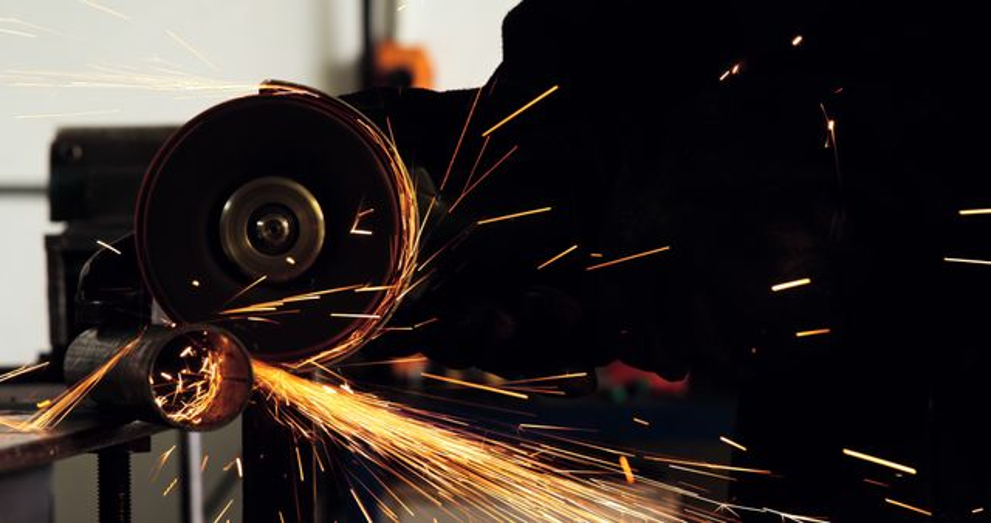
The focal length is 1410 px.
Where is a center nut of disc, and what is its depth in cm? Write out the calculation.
Pixel: (271, 228)
Edges: (225, 205), (319, 252)
Span in the image = sqrt((319 - 225)^2 + (252 - 205)^2) = 105 px
True span: about 4.7 cm
Distance = focal length * true span / span in the image = 1410 * 4.7 / 105 = 63.1 cm
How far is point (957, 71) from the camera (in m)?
0.68
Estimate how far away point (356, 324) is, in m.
0.61
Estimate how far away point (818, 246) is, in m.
0.72
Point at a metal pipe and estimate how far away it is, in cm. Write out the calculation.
Pixel: (163, 365)
Edges: (65, 359), (251, 386)
Span in the image = sqrt((251 - 65)^2 + (386 - 359)^2) = 188 px
True span: about 7.8 cm
Distance = focal length * true span / span in the image = 1410 * 7.8 / 188 = 58.5 cm
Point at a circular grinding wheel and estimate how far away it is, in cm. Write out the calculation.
Pixel: (277, 225)
Edges: (144, 181), (411, 268)
Span in the image = sqrt((411 - 144)^2 + (268 - 181)^2) = 281 px
True span: about 12.3 cm
Distance = focal length * true span / span in the image = 1410 * 12.3 / 281 = 61.7 cm
